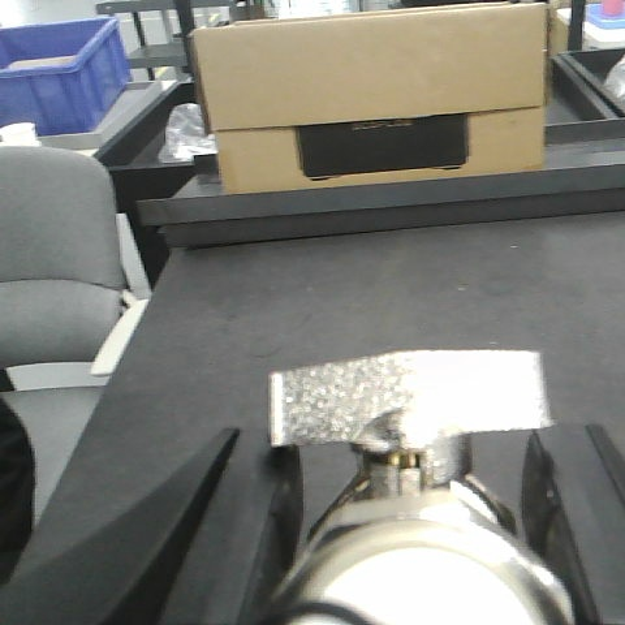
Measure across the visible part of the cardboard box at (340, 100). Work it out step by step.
Physical span: about 47.1 cm
Edge pixels: (203, 111), (547, 84)
Apparent span = sqrt((547 - 203)^2 + (111 - 84)^2) = 345 px
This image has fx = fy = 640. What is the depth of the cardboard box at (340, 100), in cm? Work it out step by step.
Depth = focal length * physical span / apparent span = 640 * 47.1 / 345 = 87.4 cm
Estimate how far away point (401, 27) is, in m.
0.850
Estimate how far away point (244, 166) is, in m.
0.925
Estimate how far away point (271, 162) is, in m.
0.925
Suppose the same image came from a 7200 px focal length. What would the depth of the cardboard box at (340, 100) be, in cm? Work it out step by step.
Depth = focal length * physical span / apparent span = 7200 * 47.1 / 345 = 983.0 cm
